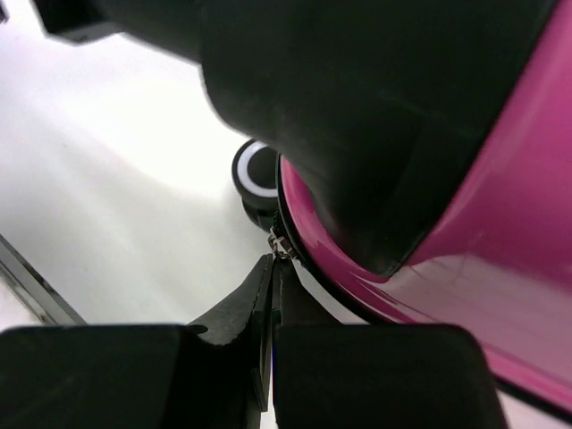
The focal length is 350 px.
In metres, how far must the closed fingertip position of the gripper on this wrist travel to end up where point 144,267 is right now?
0.16

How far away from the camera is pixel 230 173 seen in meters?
0.28

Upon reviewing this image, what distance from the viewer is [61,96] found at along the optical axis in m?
0.33

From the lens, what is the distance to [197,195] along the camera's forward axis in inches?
10.98

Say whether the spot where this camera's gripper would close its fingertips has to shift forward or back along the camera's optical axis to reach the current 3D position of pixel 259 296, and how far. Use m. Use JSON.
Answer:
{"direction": "back", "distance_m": 0.052}

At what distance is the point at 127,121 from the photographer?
311mm

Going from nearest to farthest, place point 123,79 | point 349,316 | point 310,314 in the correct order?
point 310,314, point 349,316, point 123,79

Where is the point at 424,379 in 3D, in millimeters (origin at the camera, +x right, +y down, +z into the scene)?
(12, 14, 30)

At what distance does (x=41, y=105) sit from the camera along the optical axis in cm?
33.0

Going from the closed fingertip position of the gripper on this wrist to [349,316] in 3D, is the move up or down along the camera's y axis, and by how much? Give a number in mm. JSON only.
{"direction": "down", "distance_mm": 46}

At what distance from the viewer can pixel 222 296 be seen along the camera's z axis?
0.822 feet

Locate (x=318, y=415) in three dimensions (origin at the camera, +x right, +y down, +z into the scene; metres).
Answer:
(0.003, 0.016, 0.029)

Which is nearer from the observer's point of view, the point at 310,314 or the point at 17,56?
the point at 310,314

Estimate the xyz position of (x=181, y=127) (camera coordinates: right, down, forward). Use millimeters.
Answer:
(-91, -77, 302)

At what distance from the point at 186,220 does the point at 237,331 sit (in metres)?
0.21

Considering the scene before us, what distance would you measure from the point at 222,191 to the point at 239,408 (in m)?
0.23

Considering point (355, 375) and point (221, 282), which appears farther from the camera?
point (221, 282)

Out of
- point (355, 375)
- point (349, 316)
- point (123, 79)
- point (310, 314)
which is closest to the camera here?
point (355, 375)

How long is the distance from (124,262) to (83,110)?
15.6cm

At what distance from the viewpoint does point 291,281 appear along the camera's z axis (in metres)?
0.11

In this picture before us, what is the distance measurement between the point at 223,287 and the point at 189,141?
0.13 meters

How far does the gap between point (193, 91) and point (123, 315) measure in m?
0.19

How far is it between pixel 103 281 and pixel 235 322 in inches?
8.97

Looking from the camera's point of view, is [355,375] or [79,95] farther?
[79,95]

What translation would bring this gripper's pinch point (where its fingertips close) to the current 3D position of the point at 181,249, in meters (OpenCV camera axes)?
(-0.075, 0.005, 0.117)

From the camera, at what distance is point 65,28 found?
0.379ft

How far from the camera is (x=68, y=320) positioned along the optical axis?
25.9 cm
